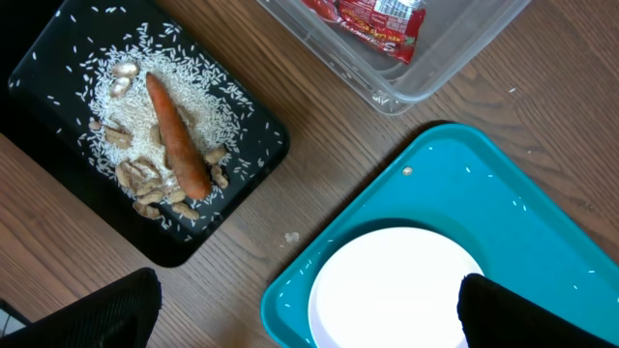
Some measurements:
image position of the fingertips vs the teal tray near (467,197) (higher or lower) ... lower
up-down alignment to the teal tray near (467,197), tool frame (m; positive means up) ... -0.088
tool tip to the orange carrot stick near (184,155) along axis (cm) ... 20.7
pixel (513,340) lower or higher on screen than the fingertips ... lower
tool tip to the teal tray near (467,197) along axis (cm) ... 20.5
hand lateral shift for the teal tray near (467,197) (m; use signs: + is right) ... 0.159
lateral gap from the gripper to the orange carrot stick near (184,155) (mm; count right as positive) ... -121
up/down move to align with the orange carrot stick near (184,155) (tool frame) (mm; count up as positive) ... -42
